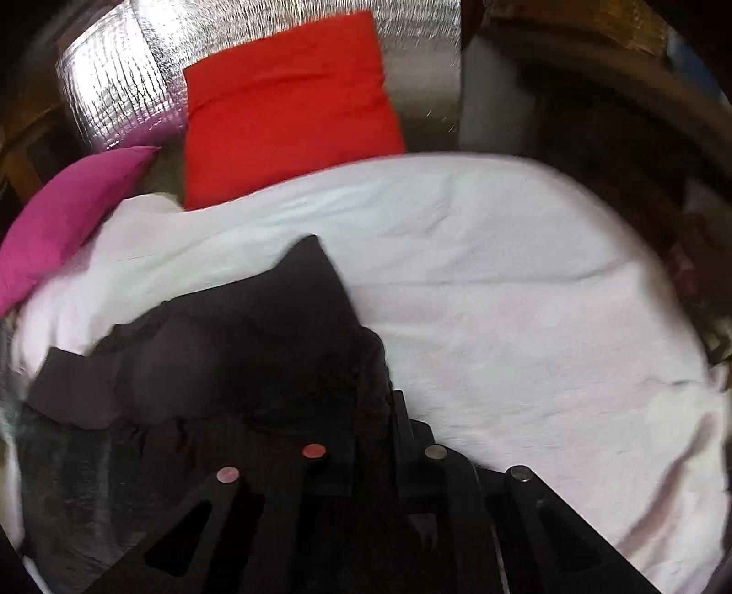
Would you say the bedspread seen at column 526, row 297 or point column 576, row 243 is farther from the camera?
point column 576, row 243
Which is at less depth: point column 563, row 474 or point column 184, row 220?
point column 563, row 474
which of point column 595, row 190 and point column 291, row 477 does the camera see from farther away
point column 595, row 190
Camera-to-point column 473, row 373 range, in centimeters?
17.0
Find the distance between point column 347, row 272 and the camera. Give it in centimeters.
22.7
